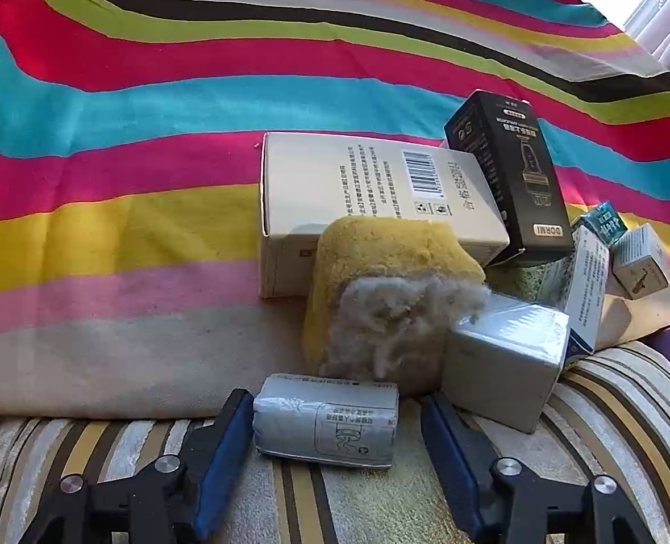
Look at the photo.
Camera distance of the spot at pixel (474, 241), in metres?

0.127 m.

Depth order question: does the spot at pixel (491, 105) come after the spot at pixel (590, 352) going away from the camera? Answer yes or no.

Yes.

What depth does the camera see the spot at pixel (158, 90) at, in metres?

0.198 m.

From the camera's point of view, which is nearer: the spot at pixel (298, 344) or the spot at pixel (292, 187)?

The spot at pixel (292, 187).

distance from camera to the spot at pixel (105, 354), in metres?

0.125 m.

